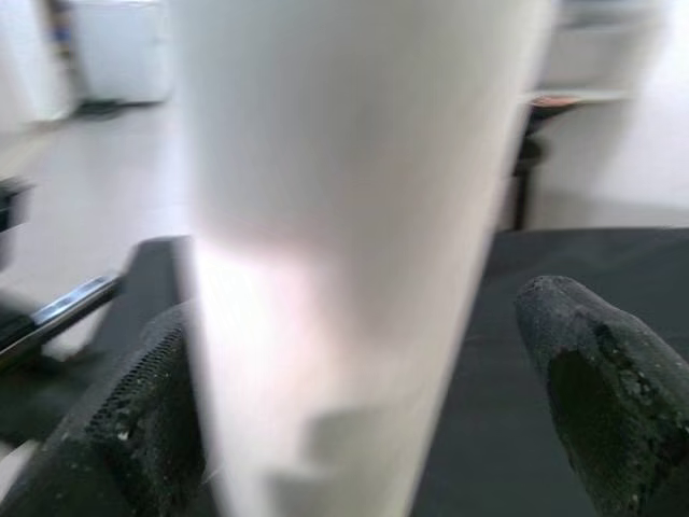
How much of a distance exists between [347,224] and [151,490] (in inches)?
1.87

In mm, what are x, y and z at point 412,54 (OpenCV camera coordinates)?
(7, -19, 41)

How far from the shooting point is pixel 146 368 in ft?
0.217

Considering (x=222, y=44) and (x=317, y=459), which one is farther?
(x=317, y=459)

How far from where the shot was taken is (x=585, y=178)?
2.745 feet

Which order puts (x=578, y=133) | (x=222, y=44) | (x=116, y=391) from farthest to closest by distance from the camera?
(x=578, y=133) → (x=116, y=391) → (x=222, y=44)

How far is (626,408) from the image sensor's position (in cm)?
6.2

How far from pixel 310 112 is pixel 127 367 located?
48mm

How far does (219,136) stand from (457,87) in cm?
2.5

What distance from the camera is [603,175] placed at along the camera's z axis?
2.646 ft

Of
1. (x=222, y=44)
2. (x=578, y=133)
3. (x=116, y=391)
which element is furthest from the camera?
(x=578, y=133)

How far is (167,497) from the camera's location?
6.3 cm

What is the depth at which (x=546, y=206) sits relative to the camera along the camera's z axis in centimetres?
84.9

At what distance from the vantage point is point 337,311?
53 millimetres

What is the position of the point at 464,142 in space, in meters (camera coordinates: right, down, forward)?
(0.013, -0.012, 0.046)

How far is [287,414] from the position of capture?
2.38 inches

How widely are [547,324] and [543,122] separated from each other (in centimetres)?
77.0

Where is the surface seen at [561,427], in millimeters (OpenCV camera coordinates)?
(39, 31, 78)

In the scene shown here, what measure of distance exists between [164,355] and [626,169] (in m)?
0.899

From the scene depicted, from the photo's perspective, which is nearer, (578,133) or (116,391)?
(116,391)

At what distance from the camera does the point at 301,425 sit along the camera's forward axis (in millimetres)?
61

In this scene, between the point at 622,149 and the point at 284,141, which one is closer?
the point at 284,141

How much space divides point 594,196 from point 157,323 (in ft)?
2.990
